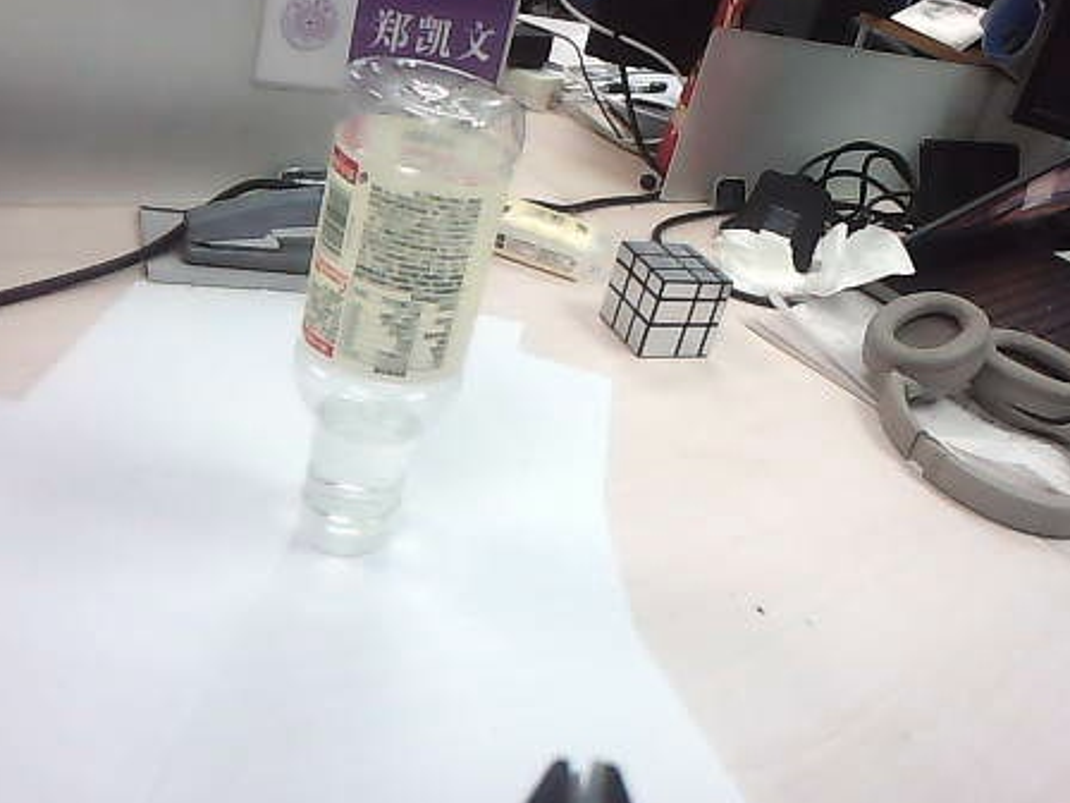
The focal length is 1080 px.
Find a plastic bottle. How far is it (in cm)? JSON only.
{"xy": [390, 304], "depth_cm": 38.9}
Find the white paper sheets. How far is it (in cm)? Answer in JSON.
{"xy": [194, 586], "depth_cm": 41.5}
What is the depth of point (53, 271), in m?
0.581
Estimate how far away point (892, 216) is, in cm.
112.3
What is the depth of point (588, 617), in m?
0.467
